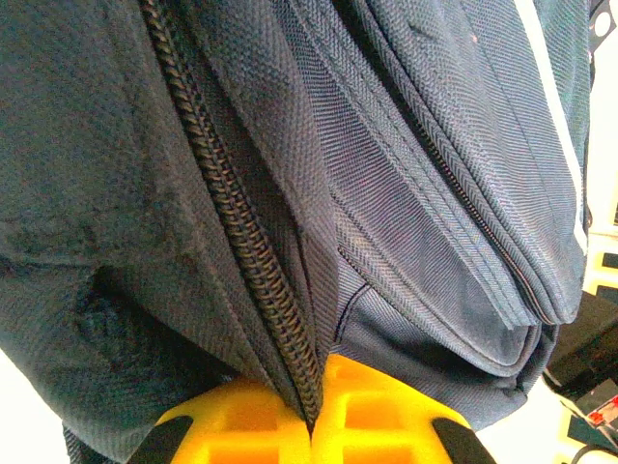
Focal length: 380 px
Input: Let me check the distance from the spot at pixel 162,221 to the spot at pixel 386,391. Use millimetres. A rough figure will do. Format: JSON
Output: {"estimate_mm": 51}
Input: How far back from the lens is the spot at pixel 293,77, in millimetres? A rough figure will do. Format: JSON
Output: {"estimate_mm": 61}
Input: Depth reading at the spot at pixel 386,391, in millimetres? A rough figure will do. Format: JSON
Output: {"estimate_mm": 72}
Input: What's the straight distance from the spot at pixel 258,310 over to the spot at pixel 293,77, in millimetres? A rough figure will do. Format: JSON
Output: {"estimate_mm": 39}
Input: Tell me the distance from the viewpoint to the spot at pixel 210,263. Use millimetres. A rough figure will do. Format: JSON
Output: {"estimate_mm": 63}
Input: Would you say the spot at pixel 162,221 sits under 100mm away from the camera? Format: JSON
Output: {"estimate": true}
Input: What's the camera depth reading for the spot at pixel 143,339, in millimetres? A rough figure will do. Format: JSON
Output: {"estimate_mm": 71}
